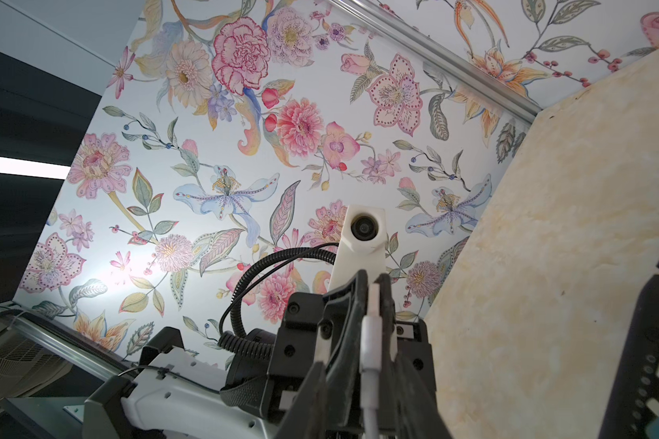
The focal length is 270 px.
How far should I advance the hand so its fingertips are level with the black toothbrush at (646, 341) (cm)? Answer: I'd say 7.7 cm.
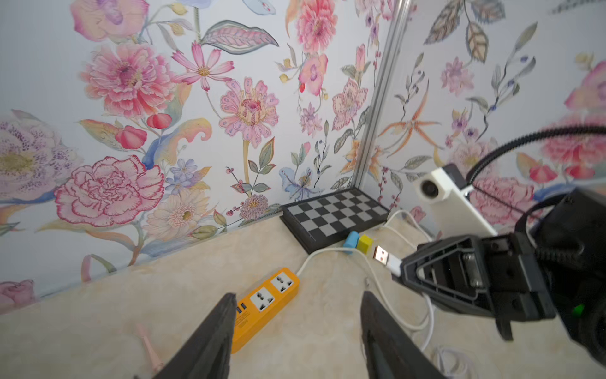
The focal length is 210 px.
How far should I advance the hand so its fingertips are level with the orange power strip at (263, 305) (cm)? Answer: I'd say 17.9 cm.
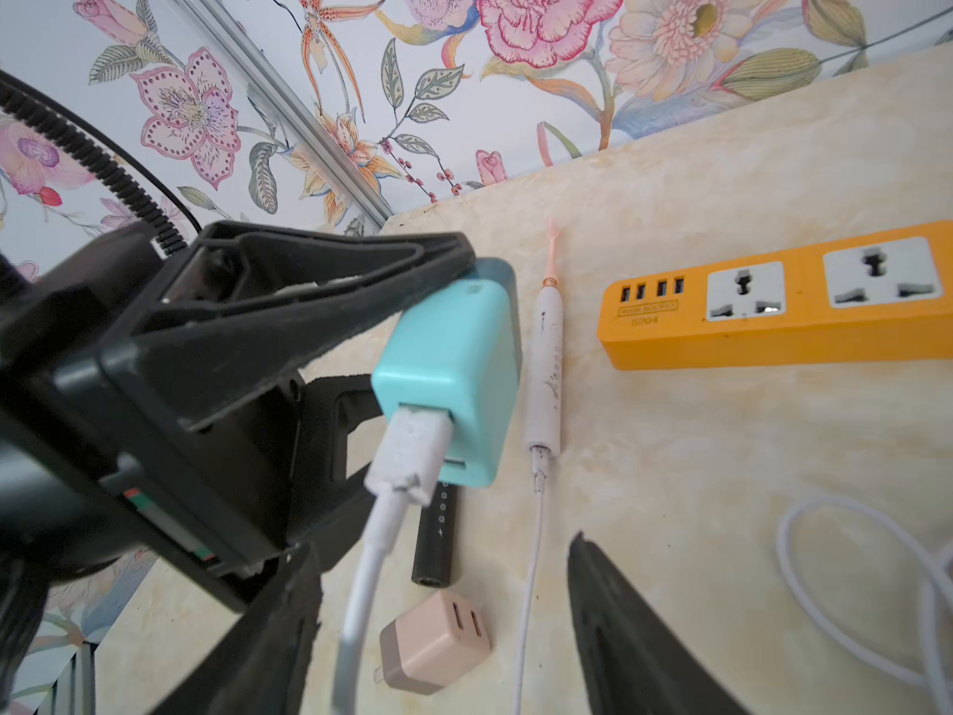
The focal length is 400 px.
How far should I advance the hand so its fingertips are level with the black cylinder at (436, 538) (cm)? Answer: I'd say 11.3 cm.
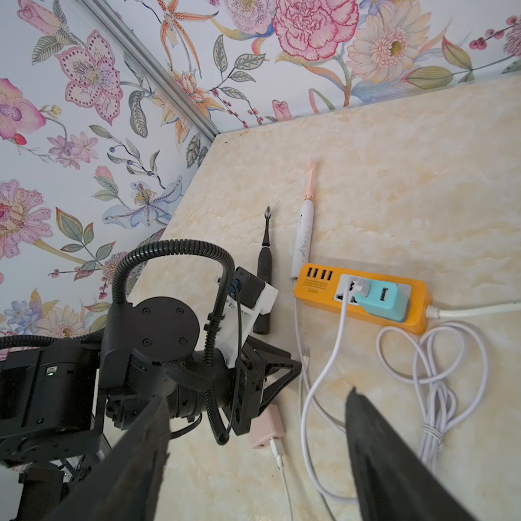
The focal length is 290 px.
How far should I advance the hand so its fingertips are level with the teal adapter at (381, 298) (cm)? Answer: I'd say 17.5 cm.
